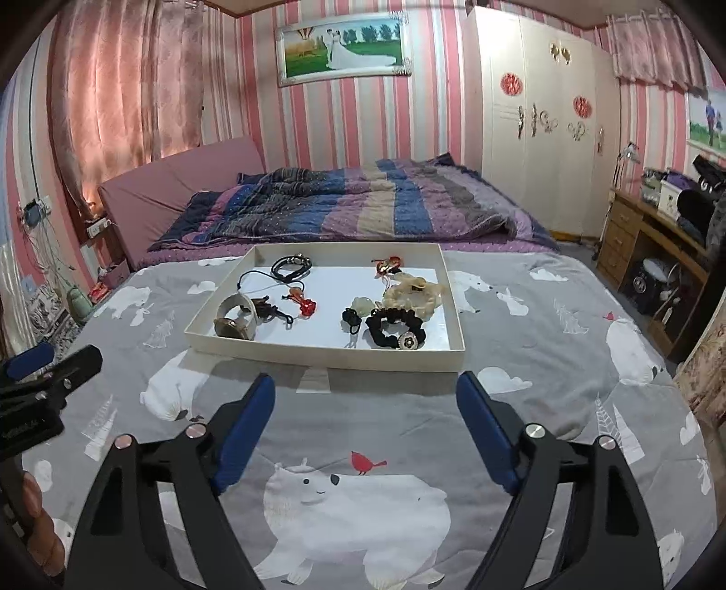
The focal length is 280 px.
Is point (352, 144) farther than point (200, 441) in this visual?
Yes

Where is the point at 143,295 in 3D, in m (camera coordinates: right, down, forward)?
(-0.437, -0.005, 0.428)

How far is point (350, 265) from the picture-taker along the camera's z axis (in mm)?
460

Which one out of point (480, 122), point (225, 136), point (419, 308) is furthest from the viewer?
point (225, 136)

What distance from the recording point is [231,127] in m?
2.219

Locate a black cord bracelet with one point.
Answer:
(291, 268)

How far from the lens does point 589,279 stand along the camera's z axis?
39.8cm

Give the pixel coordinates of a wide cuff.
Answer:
[236, 318]

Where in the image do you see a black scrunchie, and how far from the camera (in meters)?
[391,329], 0.333 meters

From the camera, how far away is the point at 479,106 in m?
1.804

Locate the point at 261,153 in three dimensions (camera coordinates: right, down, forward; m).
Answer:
(-1.134, -1.601, 2.652)

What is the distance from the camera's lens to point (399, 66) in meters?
1.990

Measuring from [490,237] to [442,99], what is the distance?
6.680 feet

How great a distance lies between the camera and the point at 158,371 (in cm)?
28.1

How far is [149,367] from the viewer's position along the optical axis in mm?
286

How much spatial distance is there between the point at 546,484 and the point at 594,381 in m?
0.292

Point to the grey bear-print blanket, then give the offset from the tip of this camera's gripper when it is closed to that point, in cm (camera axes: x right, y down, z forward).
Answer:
(354, 508), offset (-0.8, 12.5, 4.1)

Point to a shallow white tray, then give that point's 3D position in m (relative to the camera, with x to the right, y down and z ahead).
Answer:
(318, 356), at (-0.047, 0.060, 0.281)

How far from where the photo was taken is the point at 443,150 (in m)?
2.505

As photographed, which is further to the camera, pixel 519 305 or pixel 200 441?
pixel 519 305

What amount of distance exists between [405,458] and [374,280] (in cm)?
27.3

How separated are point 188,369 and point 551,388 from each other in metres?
0.421
